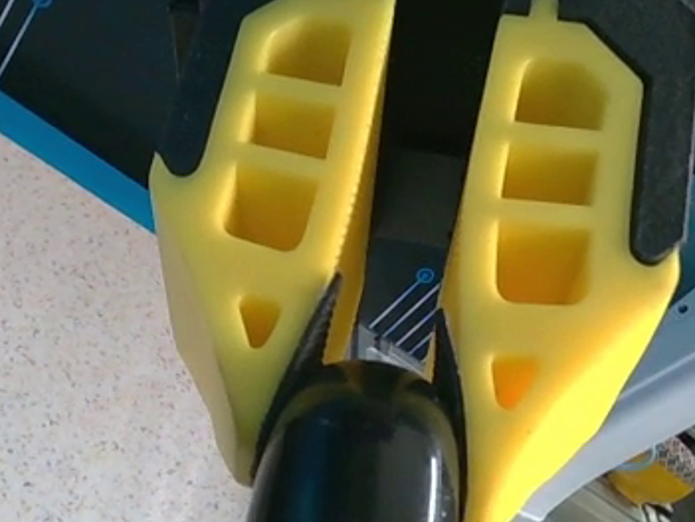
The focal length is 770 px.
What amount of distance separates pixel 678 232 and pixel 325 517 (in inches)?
2.10

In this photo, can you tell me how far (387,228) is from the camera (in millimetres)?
162

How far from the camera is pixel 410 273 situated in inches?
30.21

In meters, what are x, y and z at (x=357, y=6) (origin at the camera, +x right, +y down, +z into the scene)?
(0.001, -0.034, 0.105)

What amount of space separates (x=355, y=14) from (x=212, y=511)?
1.499 ft

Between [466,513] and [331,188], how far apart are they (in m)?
0.04

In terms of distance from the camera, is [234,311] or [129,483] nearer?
[234,311]

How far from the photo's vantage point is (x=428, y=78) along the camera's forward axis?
5.48 inches

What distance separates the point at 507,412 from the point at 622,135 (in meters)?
0.04

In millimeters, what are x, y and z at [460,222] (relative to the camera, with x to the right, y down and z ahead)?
(14, -5, 95)

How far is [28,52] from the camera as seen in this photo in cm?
66.3

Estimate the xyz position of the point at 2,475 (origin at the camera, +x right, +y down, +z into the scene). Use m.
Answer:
(-0.196, 0.122, 0.420)

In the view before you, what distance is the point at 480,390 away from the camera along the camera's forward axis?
8.5 cm

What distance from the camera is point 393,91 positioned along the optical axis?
0.14 m

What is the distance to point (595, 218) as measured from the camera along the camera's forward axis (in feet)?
0.30

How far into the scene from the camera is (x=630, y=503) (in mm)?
940

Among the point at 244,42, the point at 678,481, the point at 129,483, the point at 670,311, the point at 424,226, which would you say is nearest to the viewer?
the point at 244,42

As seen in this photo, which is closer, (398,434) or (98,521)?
(398,434)

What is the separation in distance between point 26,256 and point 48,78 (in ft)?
0.66

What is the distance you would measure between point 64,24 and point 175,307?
62.6 centimetres

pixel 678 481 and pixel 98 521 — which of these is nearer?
pixel 98 521

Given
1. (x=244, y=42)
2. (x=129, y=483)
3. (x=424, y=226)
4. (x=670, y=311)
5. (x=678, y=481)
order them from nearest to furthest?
(x=244, y=42) → (x=424, y=226) → (x=670, y=311) → (x=129, y=483) → (x=678, y=481)

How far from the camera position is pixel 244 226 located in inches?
3.98
